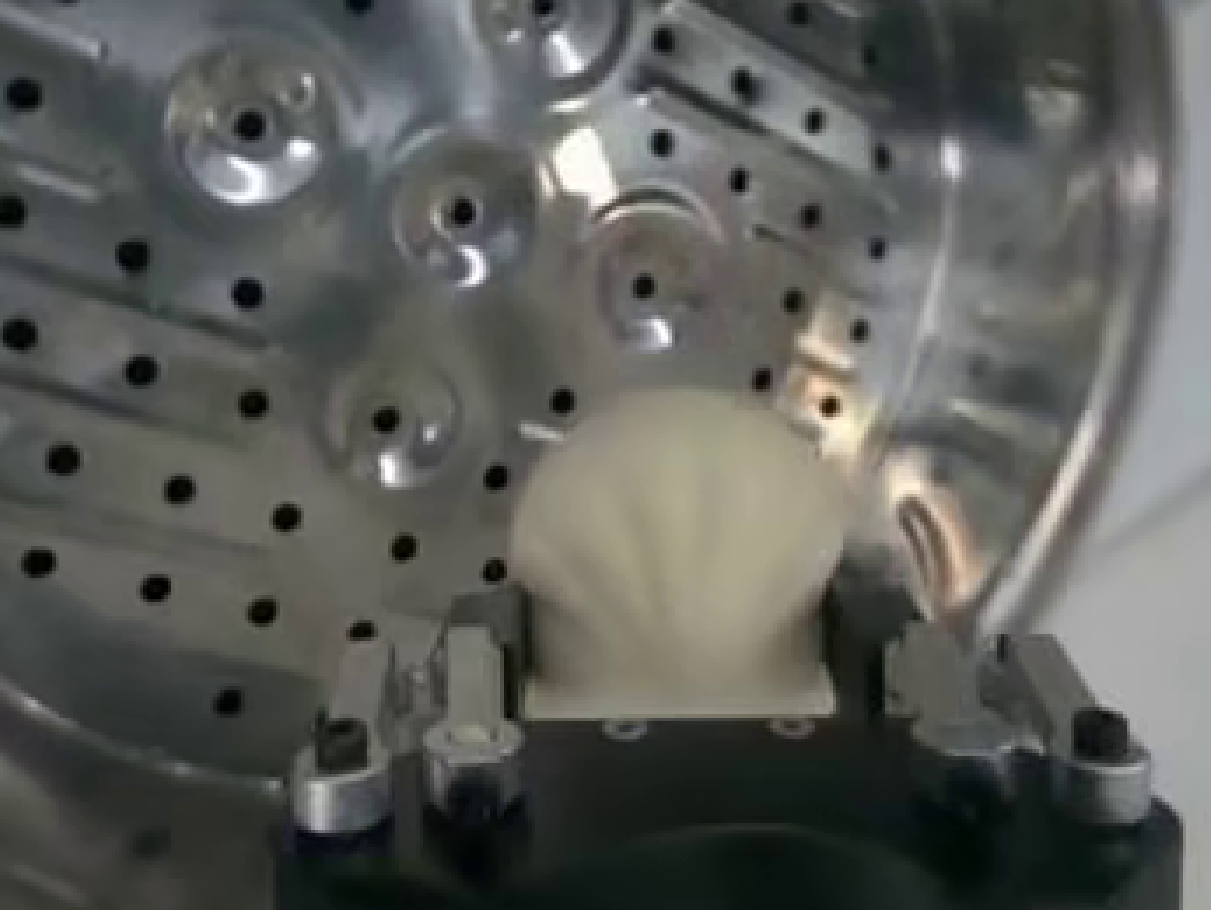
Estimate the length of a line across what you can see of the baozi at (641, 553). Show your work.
True size ~ 6.4 cm
Opposite edges: (512, 553), (845, 553)
Size in pixels = 845 - 512 = 333 px
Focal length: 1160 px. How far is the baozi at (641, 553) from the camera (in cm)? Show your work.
Depth = focal length * true size / size in pixels = 1160 * 6.4 / 333 = 22.3 cm
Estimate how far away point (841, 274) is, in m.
0.32
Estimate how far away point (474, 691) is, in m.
0.17
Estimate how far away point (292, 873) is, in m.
0.14
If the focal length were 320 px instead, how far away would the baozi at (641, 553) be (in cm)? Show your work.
Depth = focal length * true size / size in pixels = 320 * 6.4 / 333 = 6.2 cm
